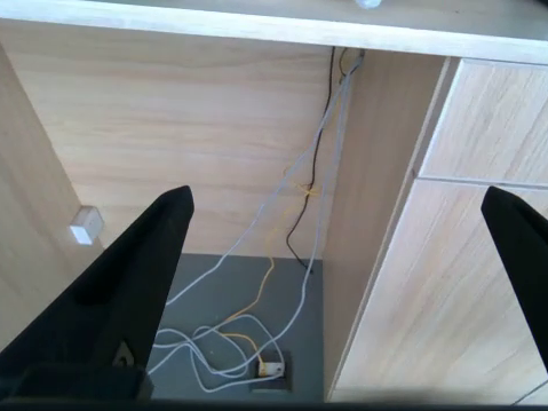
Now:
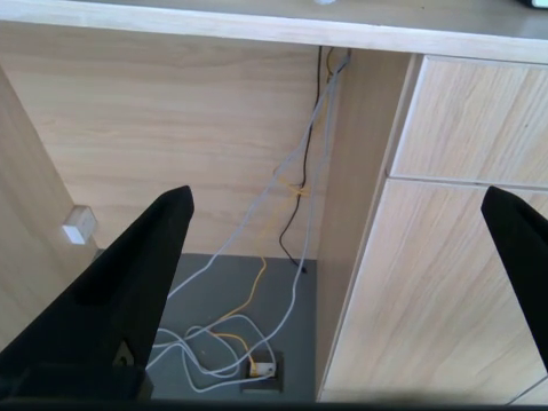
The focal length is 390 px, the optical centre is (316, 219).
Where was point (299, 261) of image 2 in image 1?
[307, 261]
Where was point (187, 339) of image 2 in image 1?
[195, 339]
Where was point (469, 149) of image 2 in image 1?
[497, 150]
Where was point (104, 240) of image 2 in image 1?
[109, 241]
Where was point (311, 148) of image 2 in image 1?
[320, 149]
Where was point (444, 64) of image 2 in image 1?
[479, 67]
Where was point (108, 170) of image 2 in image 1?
[117, 170]
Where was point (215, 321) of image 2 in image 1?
[223, 321]
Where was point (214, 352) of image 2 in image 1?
[223, 351]
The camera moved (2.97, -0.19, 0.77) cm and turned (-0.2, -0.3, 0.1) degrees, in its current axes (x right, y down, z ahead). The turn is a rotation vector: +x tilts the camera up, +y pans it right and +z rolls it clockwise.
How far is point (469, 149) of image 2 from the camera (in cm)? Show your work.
Match in image 1: (497, 150)
Lens distortion: small
With the camera's turn undone = (497, 150) rotated by (0.2, 0.3, -0.1) degrees = (499, 148)
Parallax in x = 499 - 469 = 30 px
Pixels from centre = 499 - 316 = 183 px
Depth = (focal length * move right - pixels from centre * move ahead) / parallax = (390 * 2.97 - 183 * 0.77) / 30 = (1158.3 - 140.91) / 30 = 1017.39 / 30 = 33.9 cm
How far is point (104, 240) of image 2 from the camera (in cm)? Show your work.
Match in image 1: (109, 241)
Lens distortion: small
With the camera's turn undone = (109, 241) rotated by (0.2, 0.3, -0.1) degrees = (112, 240)
Parallax in x = 112 - 104 = 8 px, too small to triangulate
Estimated depth ≈ 138.5 cm
